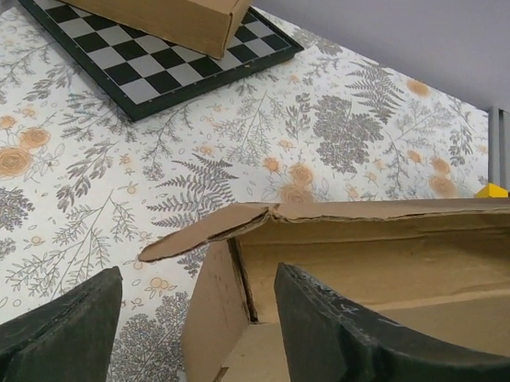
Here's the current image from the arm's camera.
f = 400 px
To be level with the box at pixel column 468, row 266, the gripper must still advance 3.2 cm.
The separation between the fingertips and the chessboard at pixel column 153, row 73 measures 40.8 cm.
The lateral shift required before the jaws line up with the box at pixel column 468, row 266 is 13.9 cm right.
